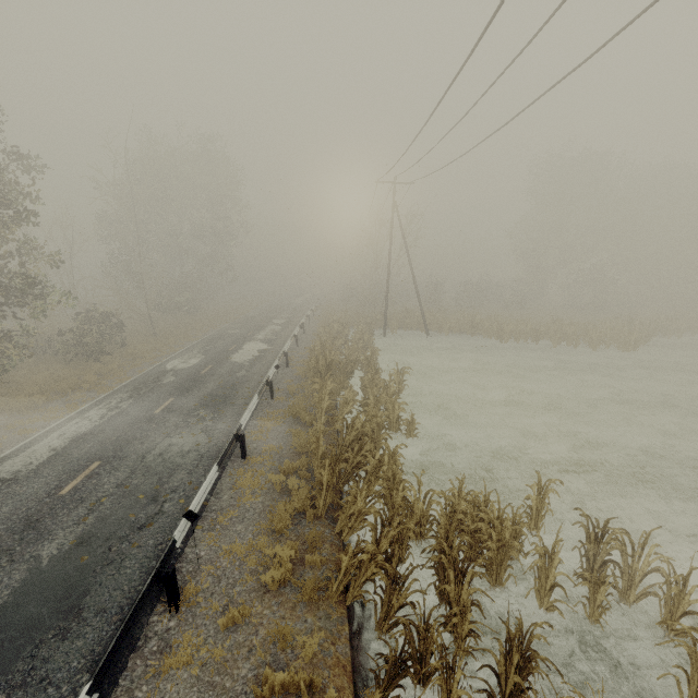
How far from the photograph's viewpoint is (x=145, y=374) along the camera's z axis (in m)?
19.4

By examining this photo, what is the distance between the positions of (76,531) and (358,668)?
6812 millimetres

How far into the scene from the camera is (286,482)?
1003 cm

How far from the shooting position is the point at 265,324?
33.7 m

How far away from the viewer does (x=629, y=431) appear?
13773 mm

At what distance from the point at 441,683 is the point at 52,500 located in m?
9.89

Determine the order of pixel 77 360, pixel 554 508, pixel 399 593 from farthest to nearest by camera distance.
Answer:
pixel 77 360
pixel 554 508
pixel 399 593

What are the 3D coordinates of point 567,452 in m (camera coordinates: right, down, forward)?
(7.81, 3.68, 12.47)

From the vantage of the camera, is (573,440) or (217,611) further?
(573,440)

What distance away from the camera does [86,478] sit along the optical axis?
9883 millimetres

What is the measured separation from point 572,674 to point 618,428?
36.8 feet

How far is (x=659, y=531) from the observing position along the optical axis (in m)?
8.75

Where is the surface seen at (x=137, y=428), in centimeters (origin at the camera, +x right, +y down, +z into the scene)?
(-777, 291, 1284)

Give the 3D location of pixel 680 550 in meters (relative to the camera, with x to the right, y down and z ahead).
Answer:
(7.76, 4.72, 8.18)

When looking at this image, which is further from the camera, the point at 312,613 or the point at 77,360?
the point at 77,360

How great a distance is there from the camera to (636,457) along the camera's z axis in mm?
12000

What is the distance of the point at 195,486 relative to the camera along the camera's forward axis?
9586 mm

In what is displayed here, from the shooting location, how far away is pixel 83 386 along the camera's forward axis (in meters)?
17.4

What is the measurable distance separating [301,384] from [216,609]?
465 inches

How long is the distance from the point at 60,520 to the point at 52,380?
1385cm

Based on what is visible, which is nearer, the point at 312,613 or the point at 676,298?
the point at 312,613

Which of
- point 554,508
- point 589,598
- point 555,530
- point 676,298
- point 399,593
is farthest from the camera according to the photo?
point 676,298
